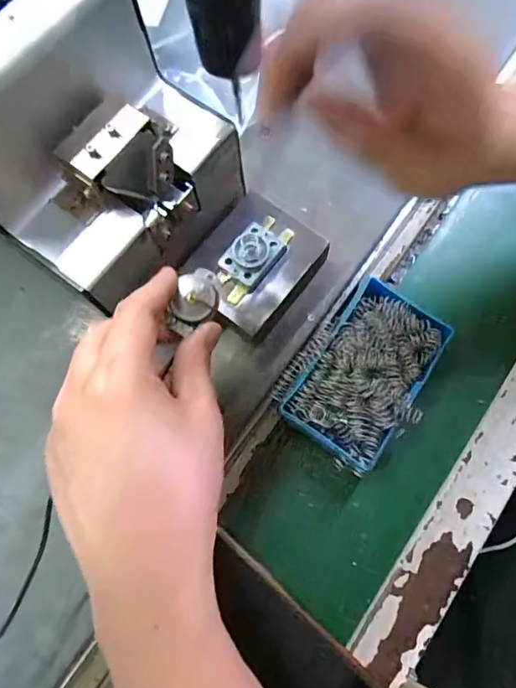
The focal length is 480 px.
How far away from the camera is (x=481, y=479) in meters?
0.32

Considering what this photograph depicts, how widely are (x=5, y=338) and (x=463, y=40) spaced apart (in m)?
0.31

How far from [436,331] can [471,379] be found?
0.10 m

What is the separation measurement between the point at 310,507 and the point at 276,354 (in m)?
0.11

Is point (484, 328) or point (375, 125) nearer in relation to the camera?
point (375, 125)

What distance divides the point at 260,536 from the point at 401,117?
263 mm

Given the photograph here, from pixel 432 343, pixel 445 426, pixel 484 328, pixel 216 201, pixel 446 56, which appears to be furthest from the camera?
pixel 484 328

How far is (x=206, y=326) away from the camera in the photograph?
0.25 m

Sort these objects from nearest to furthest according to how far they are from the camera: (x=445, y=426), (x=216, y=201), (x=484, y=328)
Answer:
1. (x=216, y=201)
2. (x=445, y=426)
3. (x=484, y=328)

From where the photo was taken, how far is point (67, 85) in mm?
235

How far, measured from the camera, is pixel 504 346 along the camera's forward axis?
1.302 ft

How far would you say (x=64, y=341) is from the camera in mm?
327

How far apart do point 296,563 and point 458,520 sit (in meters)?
0.11

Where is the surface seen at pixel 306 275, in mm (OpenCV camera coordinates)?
(31, -44, 307)

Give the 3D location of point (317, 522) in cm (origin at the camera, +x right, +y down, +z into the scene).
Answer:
(4.0, 12.0, 32.4)

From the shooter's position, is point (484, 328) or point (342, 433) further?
point (484, 328)

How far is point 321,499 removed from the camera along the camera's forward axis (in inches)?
12.84

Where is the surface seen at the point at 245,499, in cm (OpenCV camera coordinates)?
(-0.8, 10.5, 32.8)

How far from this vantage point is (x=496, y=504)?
0.32 meters

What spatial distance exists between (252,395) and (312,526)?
0.10m

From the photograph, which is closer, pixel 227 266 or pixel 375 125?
pixel 375 125

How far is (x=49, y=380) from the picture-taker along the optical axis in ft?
1.05

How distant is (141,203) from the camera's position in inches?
10.03
